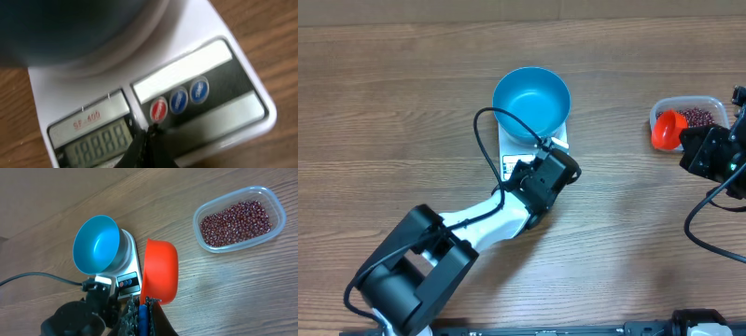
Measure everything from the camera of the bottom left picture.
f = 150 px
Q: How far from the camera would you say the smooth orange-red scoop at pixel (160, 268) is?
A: 11.4 centimeters.
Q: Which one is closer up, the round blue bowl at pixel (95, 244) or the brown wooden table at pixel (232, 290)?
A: The brown wooden table is closer.
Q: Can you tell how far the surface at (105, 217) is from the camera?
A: 42.5 centimeters.
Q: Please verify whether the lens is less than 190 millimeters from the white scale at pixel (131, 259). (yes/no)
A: No
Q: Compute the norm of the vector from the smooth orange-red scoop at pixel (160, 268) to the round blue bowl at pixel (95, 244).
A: ~41.5 centimeters
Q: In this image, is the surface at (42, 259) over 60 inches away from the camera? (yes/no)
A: No
